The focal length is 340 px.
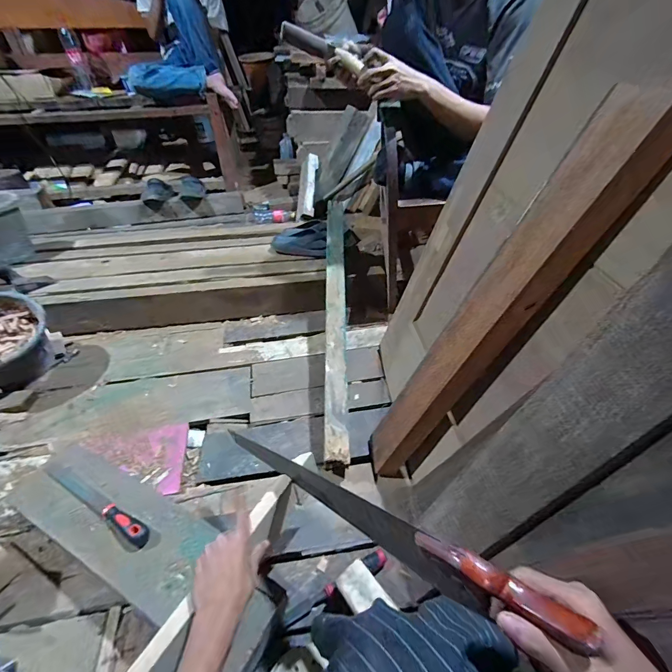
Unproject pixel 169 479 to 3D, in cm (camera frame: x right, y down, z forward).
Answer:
(-38.0, 32.8, 78.9)

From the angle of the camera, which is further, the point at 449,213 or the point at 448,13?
the point at 448,13

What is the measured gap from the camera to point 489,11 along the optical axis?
852 millimetres

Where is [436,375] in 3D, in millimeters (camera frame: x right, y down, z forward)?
(182, 71, 624)

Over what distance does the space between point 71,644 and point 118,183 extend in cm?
221.2

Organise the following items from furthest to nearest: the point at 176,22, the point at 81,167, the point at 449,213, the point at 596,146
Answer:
the point at 81,167 → the point at 176,22 → the point at 449,213 → the point at 596,146

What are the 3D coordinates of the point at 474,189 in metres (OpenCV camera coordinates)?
(0.278, -0.293, 0.690)

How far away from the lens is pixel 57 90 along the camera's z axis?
1.735 meters

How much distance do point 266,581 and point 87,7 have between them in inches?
104.11

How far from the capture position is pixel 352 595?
0.564 m

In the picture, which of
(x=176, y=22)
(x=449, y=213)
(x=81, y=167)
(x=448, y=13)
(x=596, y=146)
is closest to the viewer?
(x=596, y=146)

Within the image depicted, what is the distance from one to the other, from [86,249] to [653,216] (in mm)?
1719

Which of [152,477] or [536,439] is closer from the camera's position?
[536,439]

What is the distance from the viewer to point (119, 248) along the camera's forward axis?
4.644 feet

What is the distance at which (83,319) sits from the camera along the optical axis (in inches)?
42.90

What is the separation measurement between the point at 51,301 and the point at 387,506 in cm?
111.9

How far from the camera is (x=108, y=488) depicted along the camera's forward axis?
0.670 meters

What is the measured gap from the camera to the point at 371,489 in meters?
0.763

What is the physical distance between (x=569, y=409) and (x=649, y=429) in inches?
2.78

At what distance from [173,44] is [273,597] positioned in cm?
247.0

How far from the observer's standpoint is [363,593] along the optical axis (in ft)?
1.862

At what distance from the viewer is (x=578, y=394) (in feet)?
1.205
